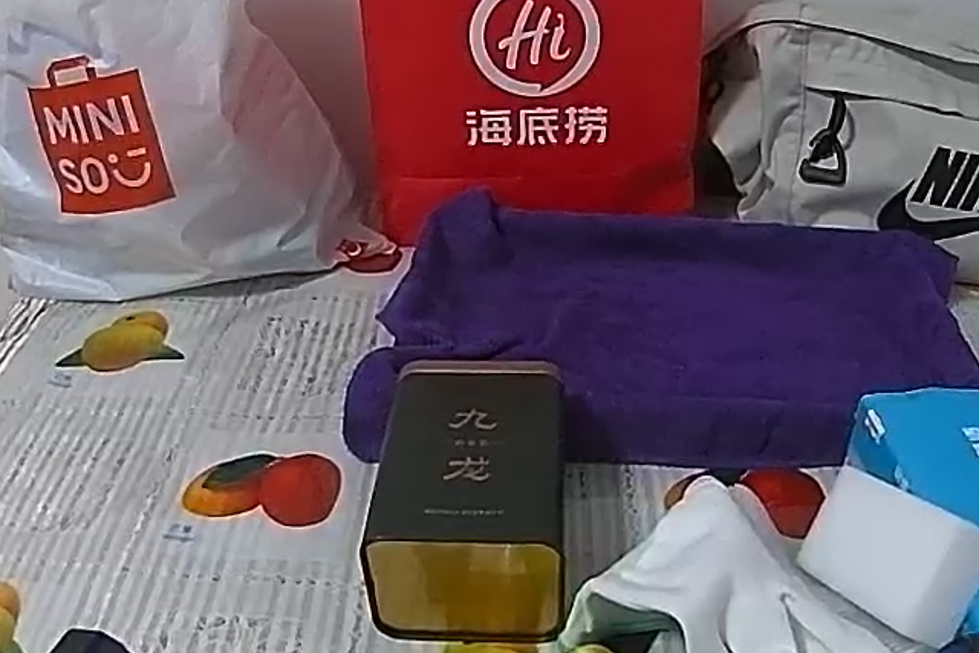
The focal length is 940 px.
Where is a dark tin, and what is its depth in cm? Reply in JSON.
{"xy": [467, 517], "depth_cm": 36.4}
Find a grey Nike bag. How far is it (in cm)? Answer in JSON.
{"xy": [947, 149], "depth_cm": 59.6}
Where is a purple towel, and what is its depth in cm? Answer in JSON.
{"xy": [672, 324], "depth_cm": 58.3}
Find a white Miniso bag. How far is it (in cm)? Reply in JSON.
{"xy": [124, 103], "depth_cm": 50.1}
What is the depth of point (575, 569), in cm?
42.5
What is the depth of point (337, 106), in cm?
72.0
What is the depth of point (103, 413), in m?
0.51
